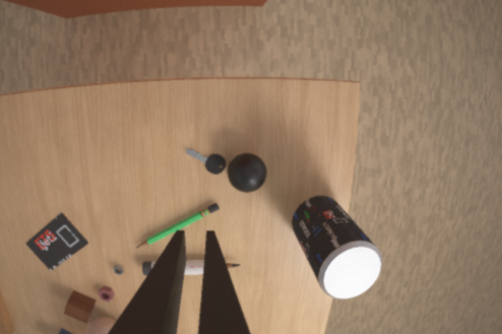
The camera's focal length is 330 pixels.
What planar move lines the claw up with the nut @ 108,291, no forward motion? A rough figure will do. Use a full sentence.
Lining the jaws up with the nut @ 108,291 requires a translation of 139 millimetres to the left and 211 millimetres down.
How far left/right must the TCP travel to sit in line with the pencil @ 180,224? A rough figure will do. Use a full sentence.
With respect to the gripper tips, the lateral displacement of the pencil @ 180,224 is 35 millimetres to the left.
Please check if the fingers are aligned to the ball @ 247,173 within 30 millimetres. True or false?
false
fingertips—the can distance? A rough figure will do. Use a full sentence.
The can is located 181 millimetres from the end effector's fingertips.
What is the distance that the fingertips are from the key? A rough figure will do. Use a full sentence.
The gap between the jaw tips and the key is about 228 millimetres.
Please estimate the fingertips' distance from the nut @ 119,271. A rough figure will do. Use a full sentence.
The nut @ 119,271 sits 309 millimetres from the gripper's fingertips.
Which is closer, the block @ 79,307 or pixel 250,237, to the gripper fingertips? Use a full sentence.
Considering the block @ 79,307 and pixel 250,237, the one nearest the gripper tips turns out to be pixel 250,237.
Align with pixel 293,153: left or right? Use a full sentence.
The lateral correction needed for pixel 293,153 is to the right.
